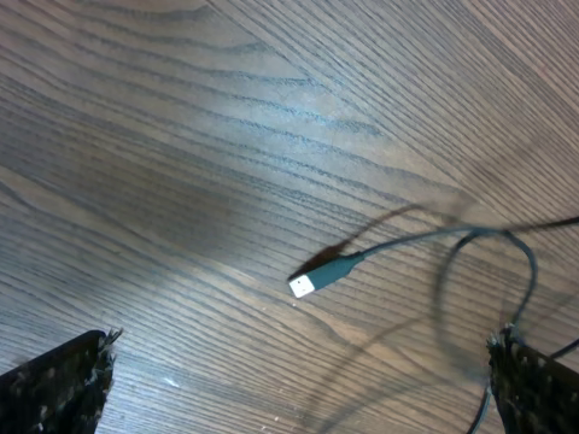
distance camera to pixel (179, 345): 24.3 centimeters
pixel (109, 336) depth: 23.0 centimeters
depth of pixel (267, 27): 21.1 centimeters
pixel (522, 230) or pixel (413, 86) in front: Pixel (413, 86)
